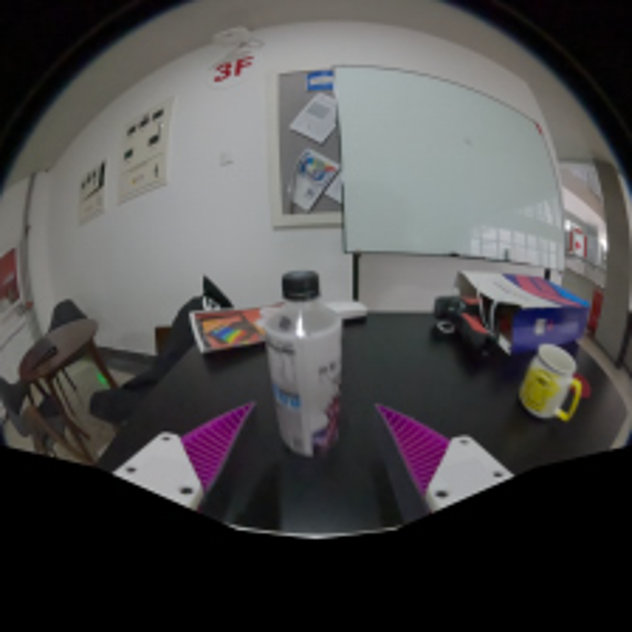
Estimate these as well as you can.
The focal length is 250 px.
Measured from the camera, the spot at pixel (393, 150) is 0.73 meters away.
In camera coordinates, the spot at pixel (297, 483) has a depth of 0.20 meters.
The distance between the lens and the spot at pixel (286, 421) is 0.23 meters.
The difference in camera distance, the spot at pixel (328, 252) minus the spot at pixel (492, 260), is 0.51 meters.
The estimated depth of the spot at pixel (512, 266) from the camera is 1.15 meters.
The spot at pixel (478, 297) sits 0.50 meters from the camera.
